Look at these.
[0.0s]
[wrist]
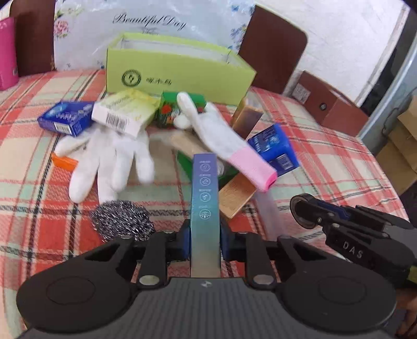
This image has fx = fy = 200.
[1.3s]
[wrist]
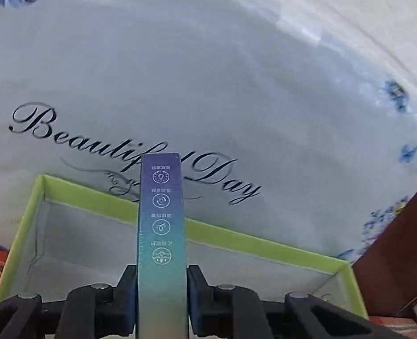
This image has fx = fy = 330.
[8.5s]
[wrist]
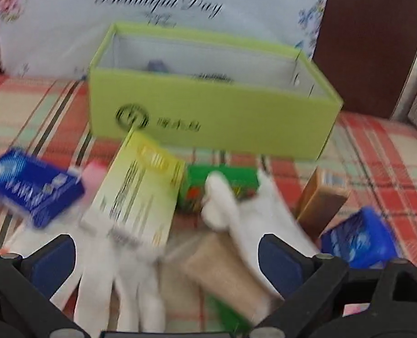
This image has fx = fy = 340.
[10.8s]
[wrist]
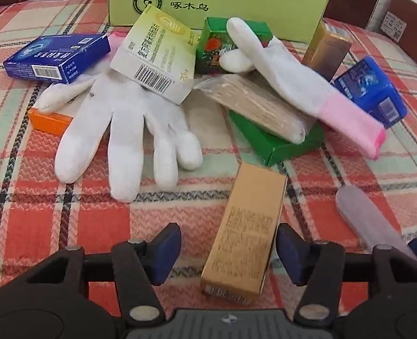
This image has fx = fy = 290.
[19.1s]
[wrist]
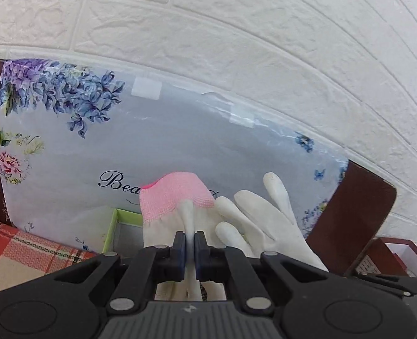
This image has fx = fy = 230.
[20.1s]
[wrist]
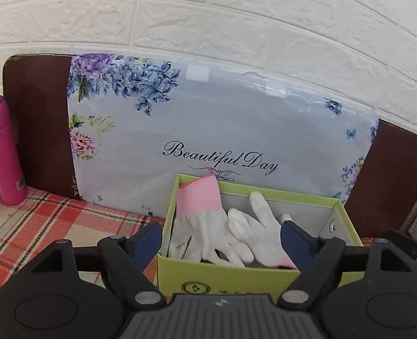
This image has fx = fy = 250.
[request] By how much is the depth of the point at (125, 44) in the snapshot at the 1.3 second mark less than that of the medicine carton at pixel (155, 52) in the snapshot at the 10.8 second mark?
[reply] 0.049 m
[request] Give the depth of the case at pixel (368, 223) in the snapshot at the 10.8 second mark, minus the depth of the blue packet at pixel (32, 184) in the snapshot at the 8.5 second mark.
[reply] -0.069 m
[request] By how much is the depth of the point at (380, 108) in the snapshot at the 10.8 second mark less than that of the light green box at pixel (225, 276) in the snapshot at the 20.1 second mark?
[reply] 0.036 m
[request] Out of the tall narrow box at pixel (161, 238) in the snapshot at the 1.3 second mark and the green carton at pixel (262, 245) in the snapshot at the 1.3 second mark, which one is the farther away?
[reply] The green carton
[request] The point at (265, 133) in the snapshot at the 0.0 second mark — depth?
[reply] 0.262 m
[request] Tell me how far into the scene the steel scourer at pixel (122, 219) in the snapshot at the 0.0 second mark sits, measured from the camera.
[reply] 0.147 m
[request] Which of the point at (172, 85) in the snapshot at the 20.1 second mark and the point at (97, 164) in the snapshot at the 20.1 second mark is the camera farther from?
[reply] The point at (97, 164) in the snapshot at the 20.1 second mark
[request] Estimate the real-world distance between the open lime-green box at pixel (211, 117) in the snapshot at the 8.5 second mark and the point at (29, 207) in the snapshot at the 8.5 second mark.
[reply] 0.204 m
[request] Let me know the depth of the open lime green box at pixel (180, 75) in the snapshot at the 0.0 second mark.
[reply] 0.309 m
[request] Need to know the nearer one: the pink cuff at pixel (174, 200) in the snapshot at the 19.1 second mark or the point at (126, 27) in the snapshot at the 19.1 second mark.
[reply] The pink cuff at pixel (174, 200) in the snapshot at the 19.1 second mark
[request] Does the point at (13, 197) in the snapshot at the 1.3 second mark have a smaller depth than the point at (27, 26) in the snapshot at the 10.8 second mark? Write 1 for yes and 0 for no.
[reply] 1
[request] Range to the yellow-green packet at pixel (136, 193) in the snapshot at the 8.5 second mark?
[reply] 0.268 m
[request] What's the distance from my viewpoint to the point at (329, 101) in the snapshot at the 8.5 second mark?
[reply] 0.350 m
